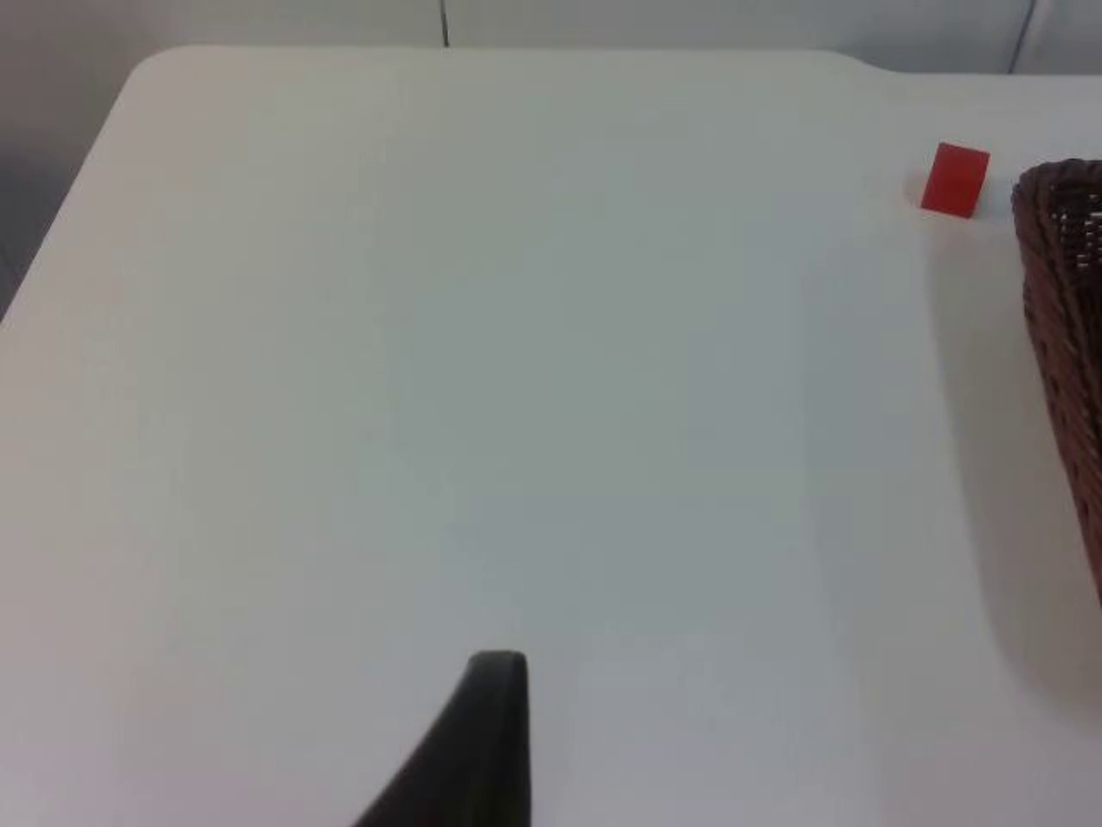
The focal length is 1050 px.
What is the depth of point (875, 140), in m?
0.673
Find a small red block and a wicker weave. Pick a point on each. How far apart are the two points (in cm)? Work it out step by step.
Small red block: at (954, 185), depth ≈ 61.4 cm
Wicker weave: at (1058, 197), depth ≈ 53.8 cm
Offset across the image ≈ 3.3 cm
Depth offset = 61.4 − 53.8 = 7.6 cm
Total distance = √(offset across the image² + depth offset²) = √(3.3² + 7.6²) = 8.3 cm
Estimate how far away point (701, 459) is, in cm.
50.5
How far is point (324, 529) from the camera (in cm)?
47.8
